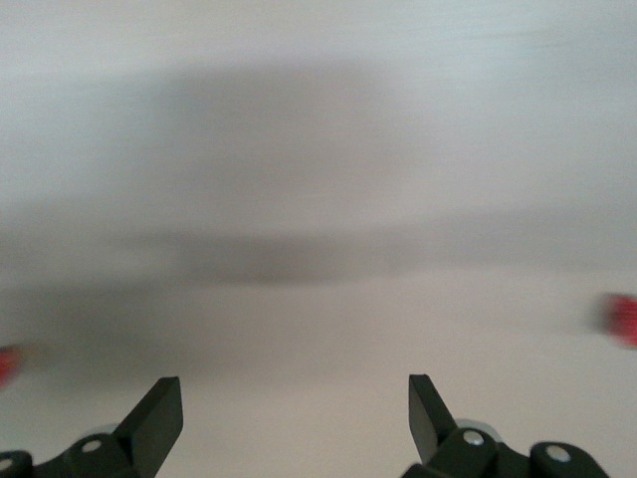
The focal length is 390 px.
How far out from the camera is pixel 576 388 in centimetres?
30.7

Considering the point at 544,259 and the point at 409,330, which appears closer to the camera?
the point at 544,259

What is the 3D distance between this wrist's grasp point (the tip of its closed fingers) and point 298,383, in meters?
0.17

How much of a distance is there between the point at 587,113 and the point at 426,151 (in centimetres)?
9.3

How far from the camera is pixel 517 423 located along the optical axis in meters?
0.33

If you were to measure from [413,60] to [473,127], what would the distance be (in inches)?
2.11

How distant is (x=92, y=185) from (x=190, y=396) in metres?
0.19

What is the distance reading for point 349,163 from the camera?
24.3cm

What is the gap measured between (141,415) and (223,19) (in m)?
0.20

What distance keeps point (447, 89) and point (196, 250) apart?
0.639ft

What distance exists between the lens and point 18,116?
243 mm

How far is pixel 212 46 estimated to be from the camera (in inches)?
8.61

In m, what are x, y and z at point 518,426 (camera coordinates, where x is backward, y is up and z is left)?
(-0.328, -0.160, -0.169)

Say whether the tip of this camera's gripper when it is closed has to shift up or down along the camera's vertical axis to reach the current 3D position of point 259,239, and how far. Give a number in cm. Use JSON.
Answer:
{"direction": "up", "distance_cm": 6.0}

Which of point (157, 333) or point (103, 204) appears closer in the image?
point (103, 204)

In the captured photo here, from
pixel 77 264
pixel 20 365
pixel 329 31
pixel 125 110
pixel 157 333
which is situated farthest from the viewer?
pixel 20 365

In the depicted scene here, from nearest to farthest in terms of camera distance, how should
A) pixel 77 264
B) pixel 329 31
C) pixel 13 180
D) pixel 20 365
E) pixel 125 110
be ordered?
pixel 329 31 < pixel 125 110 < pixel 13 180 < pixel 77 264 < pixel 20 365

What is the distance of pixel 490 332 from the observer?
0.947 feet

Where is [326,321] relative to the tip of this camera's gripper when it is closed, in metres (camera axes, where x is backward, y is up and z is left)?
(-0.130, -0.002, -0.015)

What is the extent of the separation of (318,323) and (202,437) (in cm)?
17.2

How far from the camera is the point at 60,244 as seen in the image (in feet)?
0.91

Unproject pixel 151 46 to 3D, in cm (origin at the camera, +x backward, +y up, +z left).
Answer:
(-22.1, 11.2, 9.8)

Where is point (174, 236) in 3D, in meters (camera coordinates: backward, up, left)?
(-0.271, 0.003, 0.103)

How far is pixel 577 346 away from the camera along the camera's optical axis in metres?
0.29

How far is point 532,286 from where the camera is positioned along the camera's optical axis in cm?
27.0

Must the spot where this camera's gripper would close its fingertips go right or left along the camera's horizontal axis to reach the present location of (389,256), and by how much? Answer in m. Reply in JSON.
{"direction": "right", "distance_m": 0.058}

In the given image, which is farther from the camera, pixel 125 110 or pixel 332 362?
pixel 332 362
